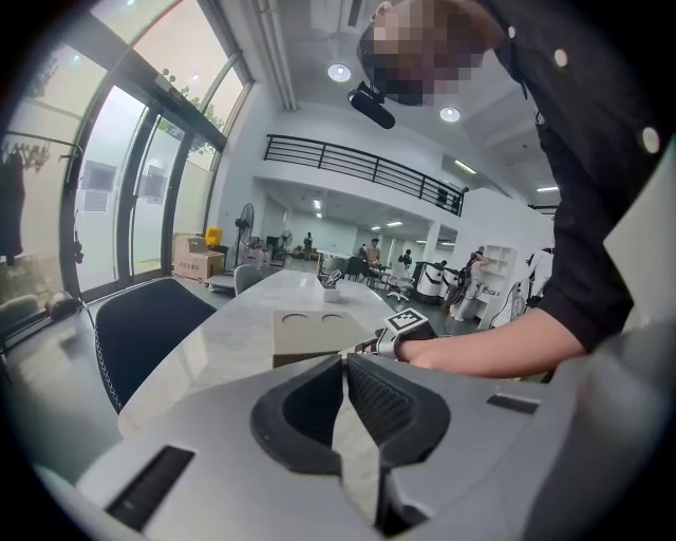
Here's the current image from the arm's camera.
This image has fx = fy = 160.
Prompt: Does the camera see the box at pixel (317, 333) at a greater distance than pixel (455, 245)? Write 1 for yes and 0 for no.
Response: 0

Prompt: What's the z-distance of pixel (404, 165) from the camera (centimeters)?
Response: Estimated at 370 centimeters.

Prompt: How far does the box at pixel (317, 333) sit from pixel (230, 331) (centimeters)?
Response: About 23 centimeters, straight-line.

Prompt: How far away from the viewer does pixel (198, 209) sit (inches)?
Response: Somewhere near 89 inches.

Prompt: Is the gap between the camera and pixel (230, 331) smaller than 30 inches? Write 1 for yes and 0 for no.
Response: 1

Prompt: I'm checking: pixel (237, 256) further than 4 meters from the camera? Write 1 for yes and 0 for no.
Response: 0

